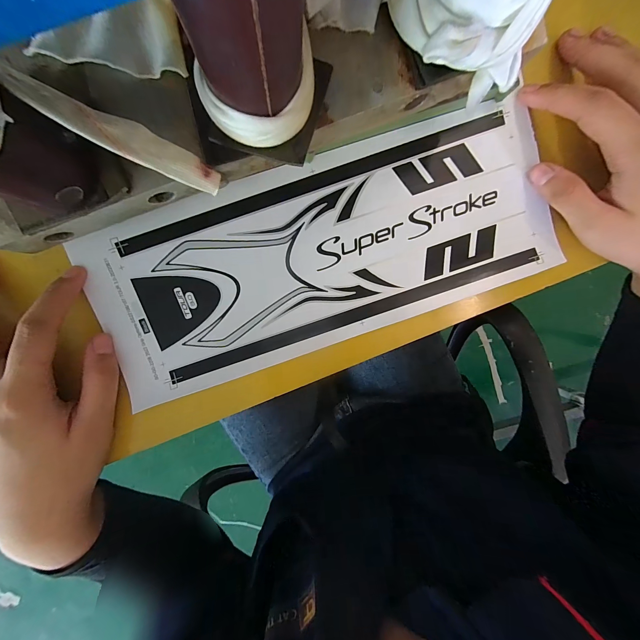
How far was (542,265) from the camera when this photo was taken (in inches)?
7.86

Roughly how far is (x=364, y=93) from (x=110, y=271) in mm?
184

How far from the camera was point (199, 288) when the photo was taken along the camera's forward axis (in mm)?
189

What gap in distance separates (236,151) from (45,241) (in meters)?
0.116

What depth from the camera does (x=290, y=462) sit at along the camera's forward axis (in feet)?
1.435

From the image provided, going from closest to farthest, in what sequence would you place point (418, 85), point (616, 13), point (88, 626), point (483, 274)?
point (418, 85) → point (483, 274) → point (616, 13) → point (88, 626)

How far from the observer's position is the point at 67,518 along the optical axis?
171 mm

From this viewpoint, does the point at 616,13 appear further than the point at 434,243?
Yes

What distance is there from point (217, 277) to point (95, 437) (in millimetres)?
124

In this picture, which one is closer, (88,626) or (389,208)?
(389,208)

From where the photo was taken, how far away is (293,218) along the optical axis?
188 millimetres

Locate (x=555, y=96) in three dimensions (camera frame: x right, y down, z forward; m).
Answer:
(0.147, -0.139, 0.175)

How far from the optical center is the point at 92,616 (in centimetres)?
121.0

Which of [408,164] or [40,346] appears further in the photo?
[408,164]

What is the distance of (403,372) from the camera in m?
0.429

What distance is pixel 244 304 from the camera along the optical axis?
0.632ft

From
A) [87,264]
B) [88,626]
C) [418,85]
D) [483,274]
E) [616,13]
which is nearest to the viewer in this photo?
[418,85]

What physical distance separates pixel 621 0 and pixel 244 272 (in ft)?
1.405

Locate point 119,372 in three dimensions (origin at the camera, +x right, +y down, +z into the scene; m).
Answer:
(-0.133, 0.035, 0.187)

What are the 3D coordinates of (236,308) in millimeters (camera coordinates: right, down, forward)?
(-57, -8, 192)

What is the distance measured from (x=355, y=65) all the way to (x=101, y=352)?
22.0cm

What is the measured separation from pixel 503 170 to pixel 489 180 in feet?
0.035

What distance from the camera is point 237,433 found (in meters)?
0.459
